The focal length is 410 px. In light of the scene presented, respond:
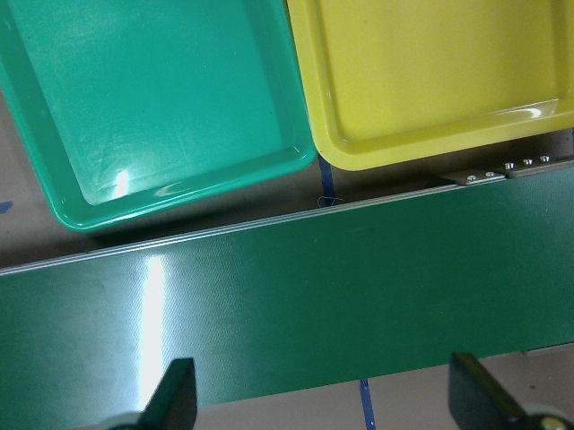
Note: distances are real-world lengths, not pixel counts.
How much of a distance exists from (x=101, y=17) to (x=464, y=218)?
1.153 feet

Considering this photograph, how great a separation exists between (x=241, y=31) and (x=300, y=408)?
379 mm

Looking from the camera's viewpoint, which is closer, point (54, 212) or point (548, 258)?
point (548, 258)

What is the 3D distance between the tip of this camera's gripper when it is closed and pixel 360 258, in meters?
0.183

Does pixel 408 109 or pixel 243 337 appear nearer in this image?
pixel 243 337

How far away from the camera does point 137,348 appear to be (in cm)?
35.1

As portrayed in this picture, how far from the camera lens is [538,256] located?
0.336 metres

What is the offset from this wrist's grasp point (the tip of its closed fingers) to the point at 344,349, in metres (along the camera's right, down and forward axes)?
(0.034, 0.057, 0.192)

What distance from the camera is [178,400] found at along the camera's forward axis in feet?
0.403

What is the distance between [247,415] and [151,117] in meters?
0.320

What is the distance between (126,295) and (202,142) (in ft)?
0.488

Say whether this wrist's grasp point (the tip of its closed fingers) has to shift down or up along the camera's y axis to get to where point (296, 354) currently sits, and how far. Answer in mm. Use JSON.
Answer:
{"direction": "down", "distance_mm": 61}

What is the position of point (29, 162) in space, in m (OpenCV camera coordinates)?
(-0.247, -0.047, 0.388)

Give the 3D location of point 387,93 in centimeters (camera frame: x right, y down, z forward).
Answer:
(8.6, -10.7, 37.4)

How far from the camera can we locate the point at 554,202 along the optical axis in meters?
0.327

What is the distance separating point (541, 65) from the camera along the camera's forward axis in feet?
1.211

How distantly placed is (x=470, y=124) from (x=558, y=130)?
9.1cm

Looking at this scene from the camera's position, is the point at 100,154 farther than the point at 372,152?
Yes

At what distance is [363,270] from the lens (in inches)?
13.30

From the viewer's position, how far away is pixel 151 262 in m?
0.336

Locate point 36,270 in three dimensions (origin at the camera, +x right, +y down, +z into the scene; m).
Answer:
(-0.208, 0.048, 0.336)

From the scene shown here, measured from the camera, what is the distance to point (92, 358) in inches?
13.88

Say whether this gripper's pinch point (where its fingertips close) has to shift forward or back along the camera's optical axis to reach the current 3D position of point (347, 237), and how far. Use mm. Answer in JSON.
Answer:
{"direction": "forward", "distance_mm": 173}

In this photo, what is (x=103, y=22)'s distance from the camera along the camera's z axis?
14.23 inches

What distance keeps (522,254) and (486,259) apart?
0.029 metres
